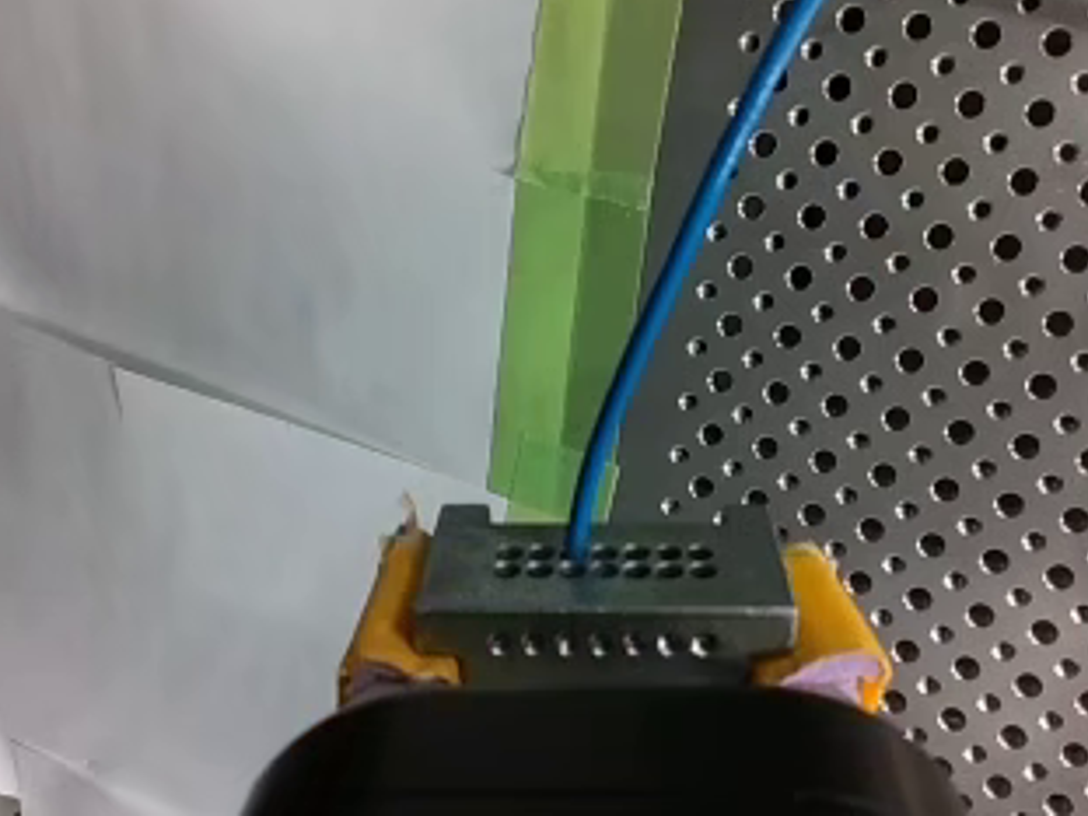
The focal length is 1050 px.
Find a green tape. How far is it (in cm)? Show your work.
Location: (606, 15)
Edges: (514, 233), (643, 251)
Apparent size = √((643 − 514)² + (251 − 233)²) = 130 px
Actual size ≈ 4.8 cm
Depth = focal length × actual size / apparent size = 1050 × 4.8 / 130 = 38.8 cm
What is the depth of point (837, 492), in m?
0.363
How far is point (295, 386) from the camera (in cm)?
43.7
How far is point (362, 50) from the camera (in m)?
0.387
